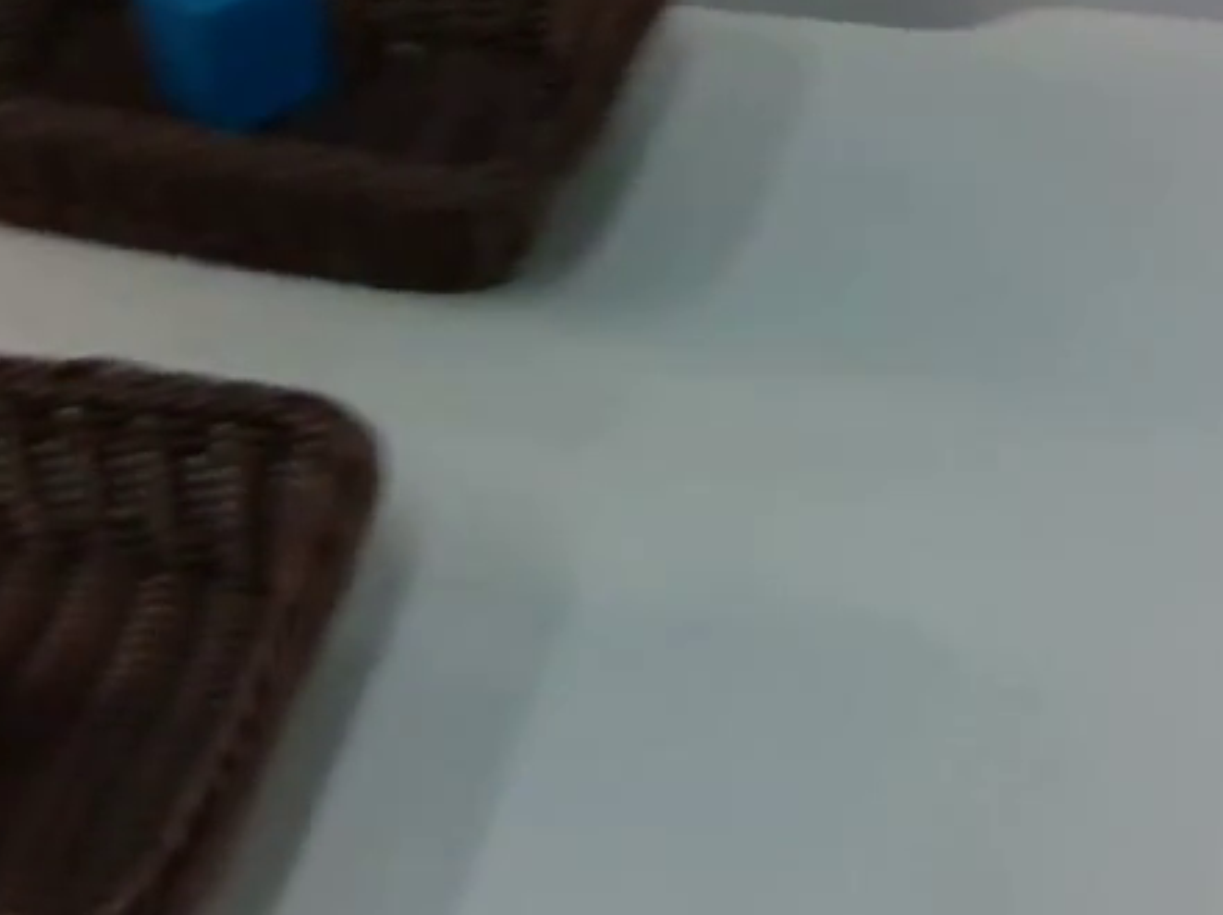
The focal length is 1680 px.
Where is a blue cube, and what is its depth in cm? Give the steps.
Location: (228, 12)
Opposite edges: (152, 59), (323, 2)
Span in the image = sqrt((323 - 152)^2 + (59 - 2)^2) = 180 px
True span: about 6.9 cm
Depth = focal length * true span / span in the image = 1680 * 6.9 / 180 = 64.4 cm
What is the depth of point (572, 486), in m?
0.546
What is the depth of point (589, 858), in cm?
45.3
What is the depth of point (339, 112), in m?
0.665
